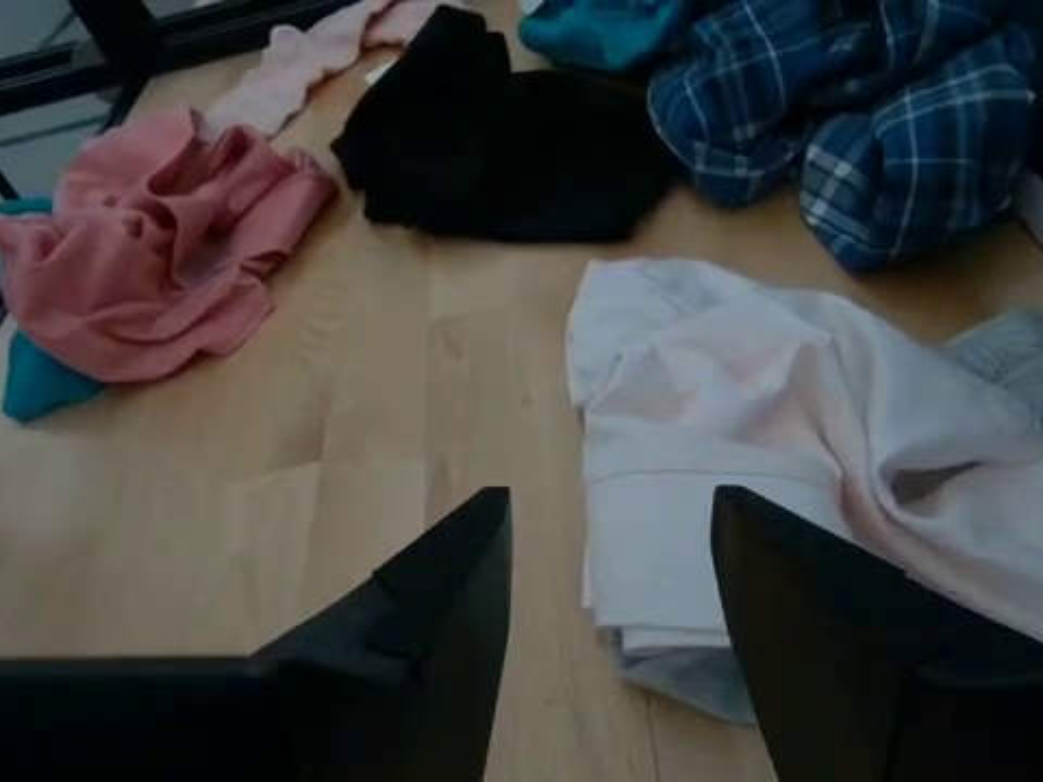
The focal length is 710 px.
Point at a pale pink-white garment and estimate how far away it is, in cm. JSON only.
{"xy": [313, 53], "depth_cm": 51.5}
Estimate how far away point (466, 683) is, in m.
0.074
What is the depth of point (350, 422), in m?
0.291
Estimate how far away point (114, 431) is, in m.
0.314
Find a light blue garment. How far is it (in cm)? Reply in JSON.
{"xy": [44, 387], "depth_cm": 32.2}
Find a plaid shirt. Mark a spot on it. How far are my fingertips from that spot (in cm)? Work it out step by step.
Where the fingertips would meet: at (610, 512), depth ≈ 10.9 cm
Plaid shirt: at (870, 90), depth ≈ 28.6 cm
Ahead = object depth - fingertip depth = 28.6 - 10.9 = 17.7 cm
Right of the fingertips ≈ 12.4 cm
Down from the fingertips ≈ -14.2 cm
Total distance = √(ahead² + right² + down²) = √(17.7² + 12.4² + (-14.2)²) = 25.9 cm
